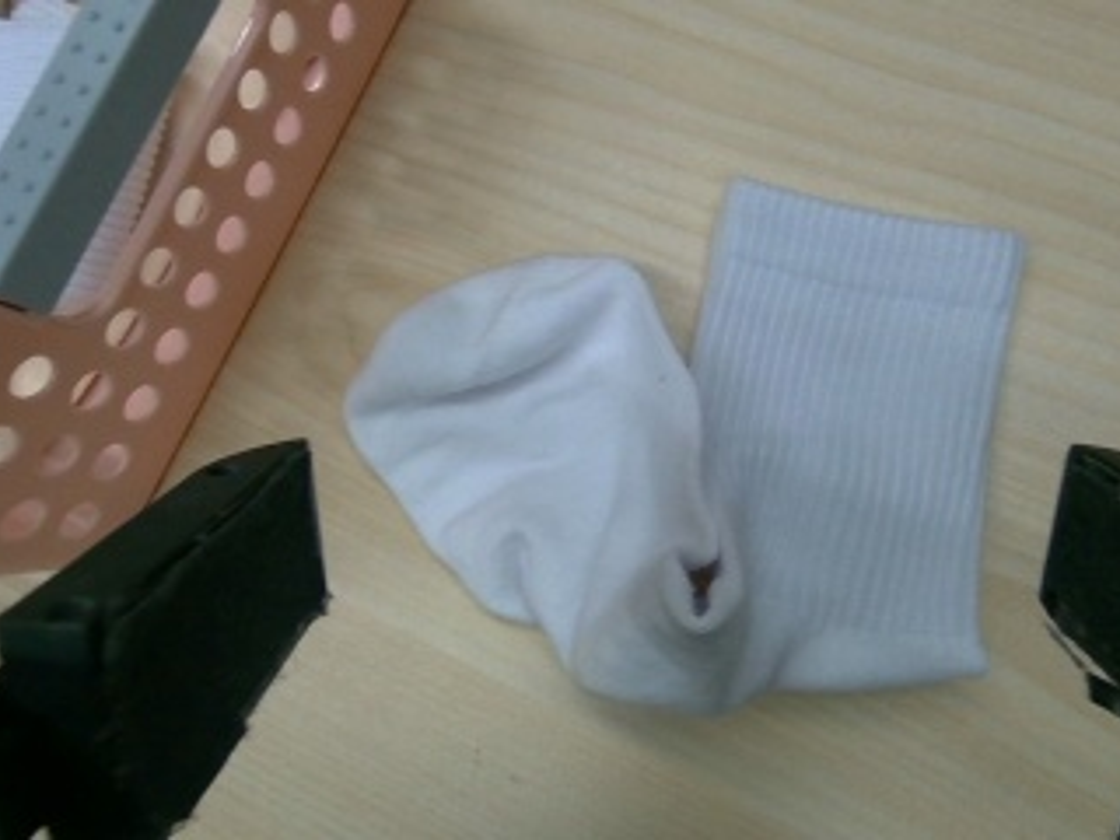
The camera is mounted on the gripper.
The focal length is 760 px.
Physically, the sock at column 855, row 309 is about 0.115 m in length.
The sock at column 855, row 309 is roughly 0.065 m across.
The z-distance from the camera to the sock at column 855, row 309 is 0.186 m.
